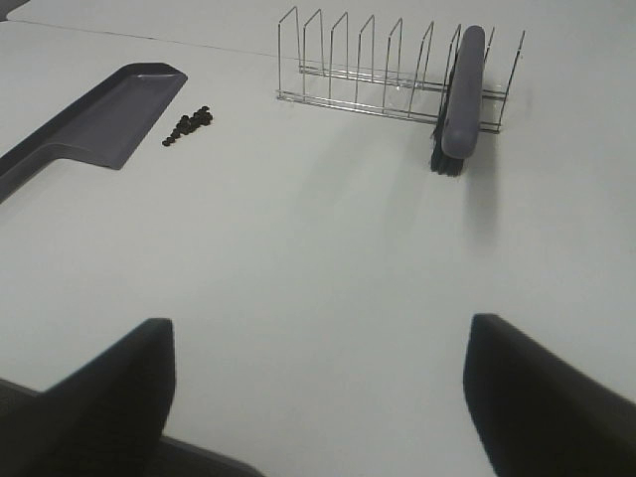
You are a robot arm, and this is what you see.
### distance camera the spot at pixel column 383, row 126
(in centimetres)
63.1 centimetres

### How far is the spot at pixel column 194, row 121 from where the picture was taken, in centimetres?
63.7 centimetres

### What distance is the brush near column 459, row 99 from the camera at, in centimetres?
43.3 centimetres

